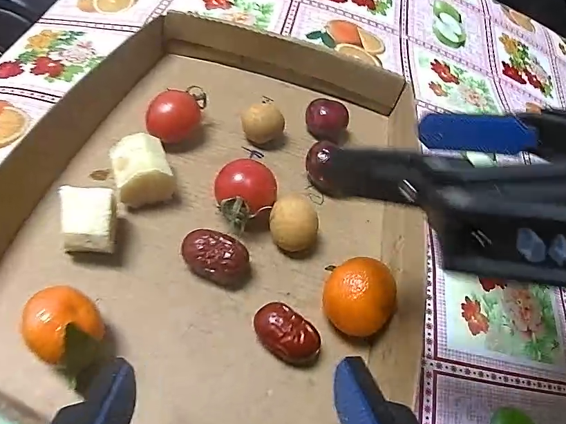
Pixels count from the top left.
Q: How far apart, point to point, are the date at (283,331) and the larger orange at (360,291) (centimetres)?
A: 3.7 cm
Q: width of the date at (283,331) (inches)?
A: 0.8 in
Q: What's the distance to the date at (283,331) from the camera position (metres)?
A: 0.176 m
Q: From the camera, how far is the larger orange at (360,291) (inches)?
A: 7.0 in
